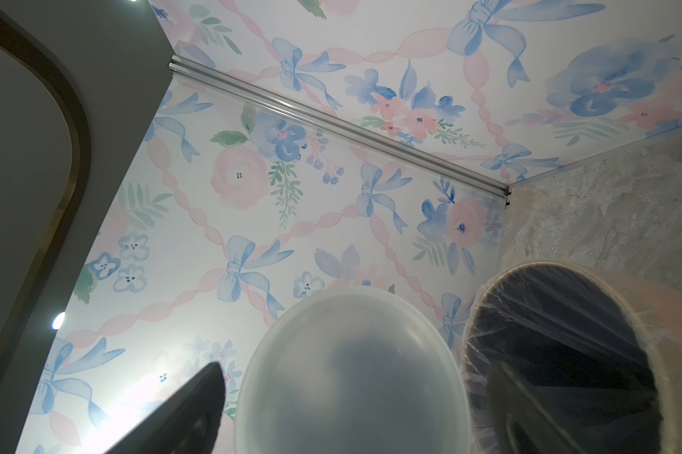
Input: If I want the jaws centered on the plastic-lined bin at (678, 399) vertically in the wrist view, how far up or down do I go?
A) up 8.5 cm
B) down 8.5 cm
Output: B
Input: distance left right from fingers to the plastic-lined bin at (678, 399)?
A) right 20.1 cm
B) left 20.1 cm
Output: A
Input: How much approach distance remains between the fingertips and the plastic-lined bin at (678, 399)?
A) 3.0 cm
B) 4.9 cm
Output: B
